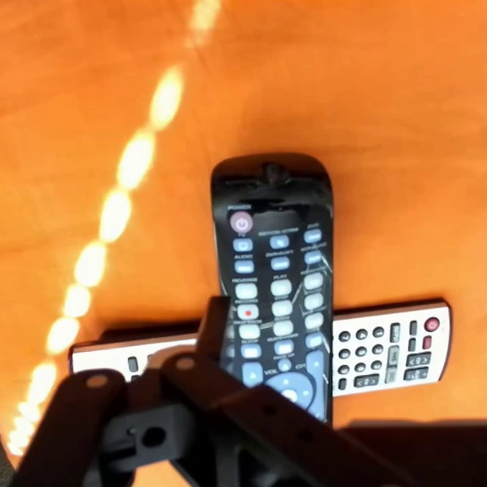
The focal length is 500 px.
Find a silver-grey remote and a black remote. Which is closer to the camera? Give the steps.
Silver-grey remote: pixel (390, 351), depth ≈ 25.4 cm
Black remote: pixel (274, 203), depth ≈ 19.0 cm
Compare the depths: 19.0 < 25.4
Answer: black remote
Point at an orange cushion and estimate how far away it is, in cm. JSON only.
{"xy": [414, 135], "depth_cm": 21.5}
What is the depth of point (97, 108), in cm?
20.0
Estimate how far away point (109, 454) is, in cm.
9.6
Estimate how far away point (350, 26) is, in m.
0.194
